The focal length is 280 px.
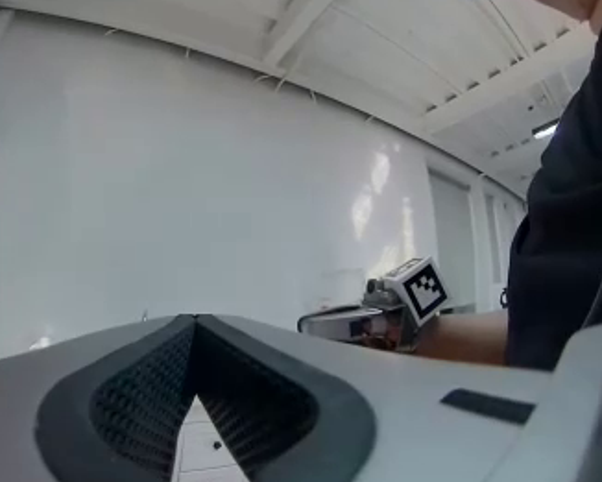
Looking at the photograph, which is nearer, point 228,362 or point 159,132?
point 228,362

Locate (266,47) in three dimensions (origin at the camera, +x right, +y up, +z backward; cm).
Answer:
(-15.0, 135.3, -169.2)

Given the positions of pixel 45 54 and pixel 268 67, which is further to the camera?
pixel 268 67

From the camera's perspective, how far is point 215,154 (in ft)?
5.372

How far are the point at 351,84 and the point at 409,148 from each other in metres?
1.088

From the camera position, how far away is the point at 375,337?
0.418m

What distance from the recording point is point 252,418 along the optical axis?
92 mm

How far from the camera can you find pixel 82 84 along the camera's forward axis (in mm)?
1111

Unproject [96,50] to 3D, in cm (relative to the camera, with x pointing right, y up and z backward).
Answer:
(-121.7, 121.3, -116.3)

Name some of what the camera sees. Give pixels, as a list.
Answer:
- drawers (207, 449)

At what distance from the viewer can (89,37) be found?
1.128 meters

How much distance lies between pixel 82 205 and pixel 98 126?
1.614 feet

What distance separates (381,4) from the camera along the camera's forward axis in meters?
1.536

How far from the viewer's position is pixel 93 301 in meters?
1.144

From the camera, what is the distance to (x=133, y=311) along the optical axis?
4.176 ft

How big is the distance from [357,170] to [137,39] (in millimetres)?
2041

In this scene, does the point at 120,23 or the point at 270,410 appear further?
the point at 120,23

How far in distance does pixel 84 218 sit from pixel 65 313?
50.5 centimetres
